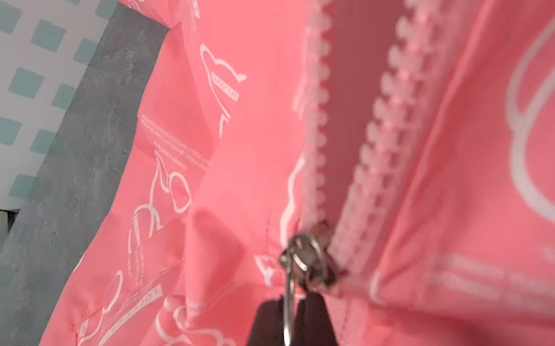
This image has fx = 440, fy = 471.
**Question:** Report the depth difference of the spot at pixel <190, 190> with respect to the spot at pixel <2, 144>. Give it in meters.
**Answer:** -0.308

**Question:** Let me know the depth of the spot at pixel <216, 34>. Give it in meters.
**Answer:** 0.137

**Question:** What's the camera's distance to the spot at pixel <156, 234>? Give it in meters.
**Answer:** 0.253

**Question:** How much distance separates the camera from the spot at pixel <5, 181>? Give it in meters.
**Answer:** 0.565

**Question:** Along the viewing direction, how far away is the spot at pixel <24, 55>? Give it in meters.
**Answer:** 0.508

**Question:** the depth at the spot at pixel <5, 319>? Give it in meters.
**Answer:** 0.430

